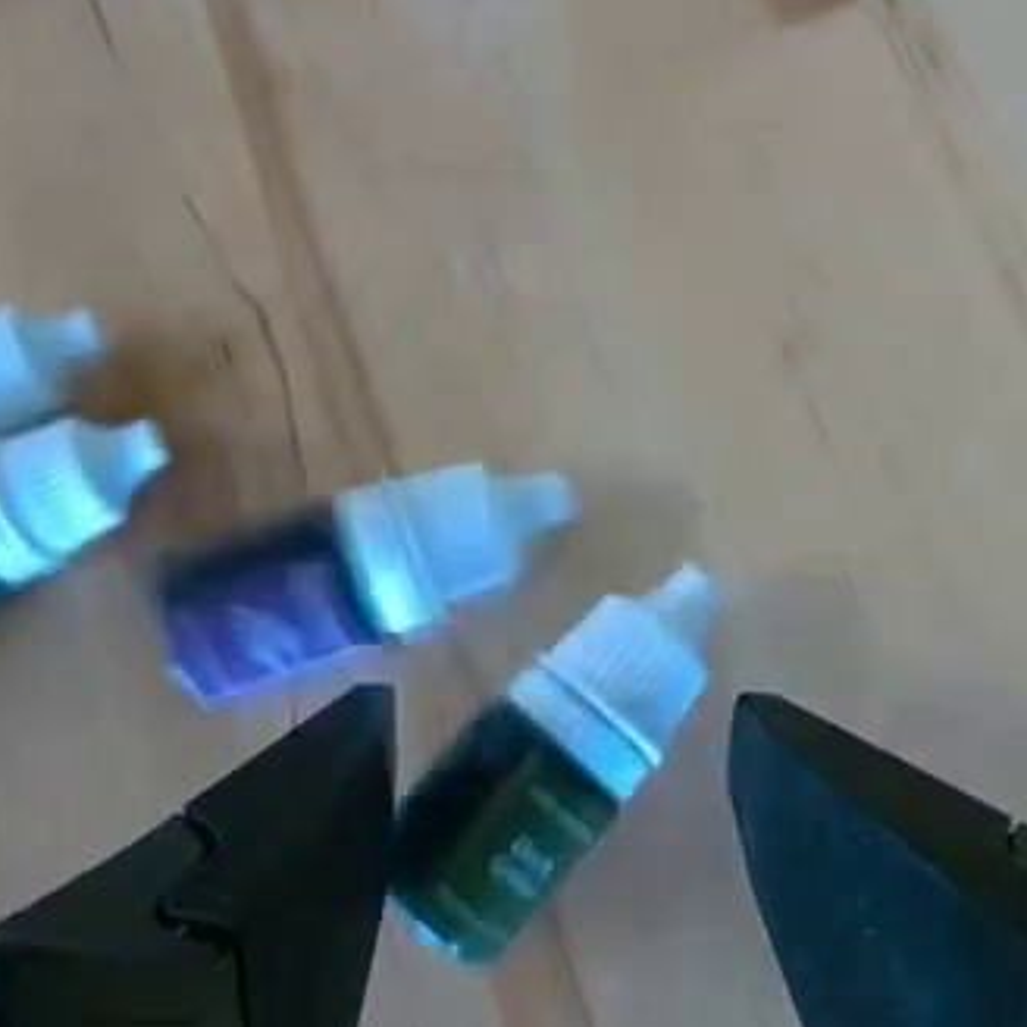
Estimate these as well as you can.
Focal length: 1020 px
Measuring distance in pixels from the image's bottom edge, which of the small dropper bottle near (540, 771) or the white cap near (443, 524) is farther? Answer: the white cap
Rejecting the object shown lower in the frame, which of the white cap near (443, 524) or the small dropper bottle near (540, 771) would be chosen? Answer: the white cap
